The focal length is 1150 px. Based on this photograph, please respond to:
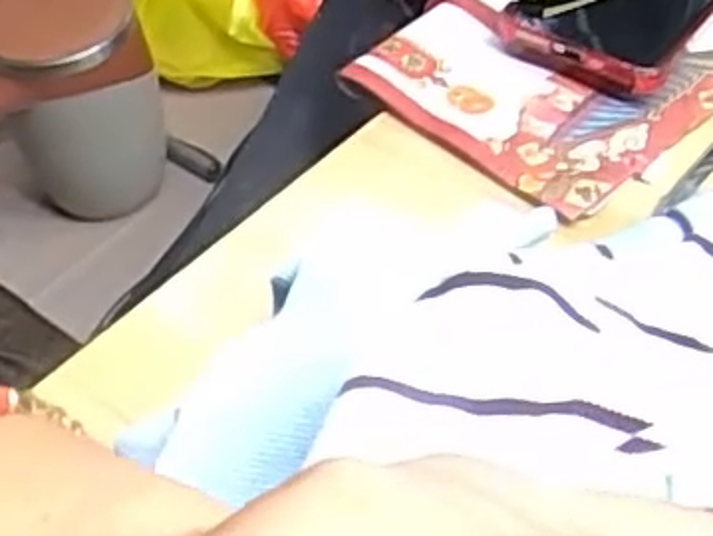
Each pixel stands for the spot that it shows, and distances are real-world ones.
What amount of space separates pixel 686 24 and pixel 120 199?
357 mm

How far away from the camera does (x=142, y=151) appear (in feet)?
2.171

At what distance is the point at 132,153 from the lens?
2.179 feet

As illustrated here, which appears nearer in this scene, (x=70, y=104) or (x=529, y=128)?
(x=529, y=128)

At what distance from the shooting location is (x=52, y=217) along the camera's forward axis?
724 millimetres

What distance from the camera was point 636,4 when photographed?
1.690 feet

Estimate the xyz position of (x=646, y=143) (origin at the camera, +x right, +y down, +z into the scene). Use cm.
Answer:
(11.9, -5.1, 47.0)

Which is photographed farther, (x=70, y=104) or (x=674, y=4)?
(x=70, y=104)

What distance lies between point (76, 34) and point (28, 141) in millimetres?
90

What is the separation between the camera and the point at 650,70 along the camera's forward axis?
1.562 feet

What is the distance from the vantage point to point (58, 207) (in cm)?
71.3

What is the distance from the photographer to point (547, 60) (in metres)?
0.505

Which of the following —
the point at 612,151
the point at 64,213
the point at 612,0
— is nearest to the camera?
the point at 612,151

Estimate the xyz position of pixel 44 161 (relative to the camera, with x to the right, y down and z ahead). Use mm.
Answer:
(-186, -63, 687)

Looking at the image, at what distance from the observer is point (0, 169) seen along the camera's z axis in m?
0.736

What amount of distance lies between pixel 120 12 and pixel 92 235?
0.156 meters

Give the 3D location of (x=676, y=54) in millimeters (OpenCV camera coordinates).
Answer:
(136, -91, 487)

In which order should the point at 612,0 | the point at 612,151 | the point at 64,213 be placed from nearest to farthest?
the point at 612,151, the point at 612,0, the point at 64,213

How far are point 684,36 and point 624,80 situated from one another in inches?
1.40

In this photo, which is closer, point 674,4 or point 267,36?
point 674,4

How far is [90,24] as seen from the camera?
629 millimetres

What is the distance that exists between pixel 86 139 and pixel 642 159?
1.090 feet

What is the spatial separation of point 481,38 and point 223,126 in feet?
1.081
